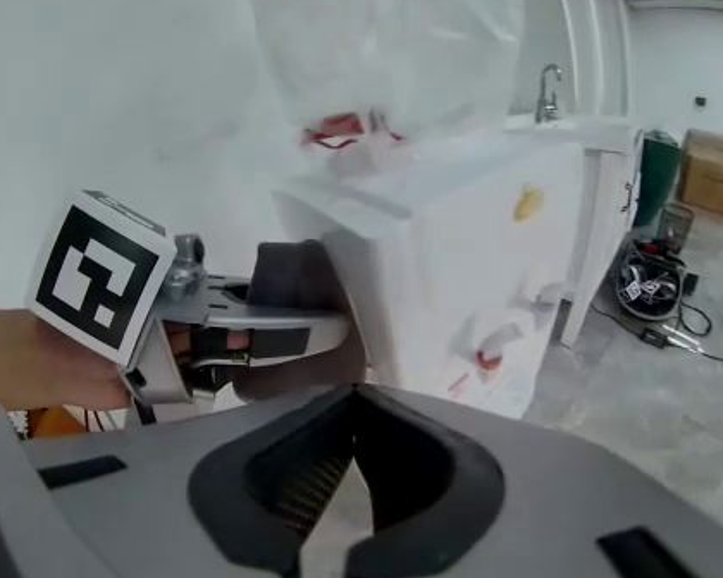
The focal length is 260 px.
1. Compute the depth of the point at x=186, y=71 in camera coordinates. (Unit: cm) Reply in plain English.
The distance between the lens and the point at x=186, y=71 is 33.4 centimetres.
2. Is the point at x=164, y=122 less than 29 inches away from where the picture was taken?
Yes.
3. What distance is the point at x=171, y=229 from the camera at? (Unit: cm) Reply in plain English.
From the lens, the point at x=171, y=229 is about 46.1 centimetres away.
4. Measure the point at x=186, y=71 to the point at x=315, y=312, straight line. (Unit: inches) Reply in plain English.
Taking depth into account, the point at x=186, y=71 and the point at x=315, y=312 are 21.4 inches apart.
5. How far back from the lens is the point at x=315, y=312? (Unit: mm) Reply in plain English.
The z-distance from the camera to the point at x=315, y=312 is 179 millimetres.
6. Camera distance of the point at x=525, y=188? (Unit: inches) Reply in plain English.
The distance from the camera to the point at x=525, y=188 is 6.5 inches.
